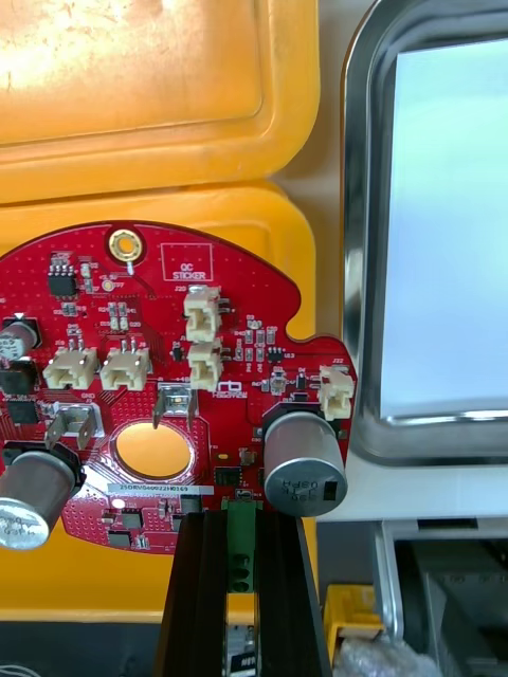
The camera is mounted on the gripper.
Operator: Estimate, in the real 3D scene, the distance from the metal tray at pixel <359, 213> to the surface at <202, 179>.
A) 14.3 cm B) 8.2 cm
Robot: B)
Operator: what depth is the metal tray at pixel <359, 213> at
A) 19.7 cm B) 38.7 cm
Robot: A)
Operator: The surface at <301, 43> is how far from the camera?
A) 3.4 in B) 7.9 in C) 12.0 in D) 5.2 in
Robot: D)
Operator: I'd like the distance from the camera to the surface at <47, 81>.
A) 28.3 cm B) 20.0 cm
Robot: B)
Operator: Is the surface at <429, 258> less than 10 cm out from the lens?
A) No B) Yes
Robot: A)
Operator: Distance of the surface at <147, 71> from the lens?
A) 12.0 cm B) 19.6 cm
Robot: B)
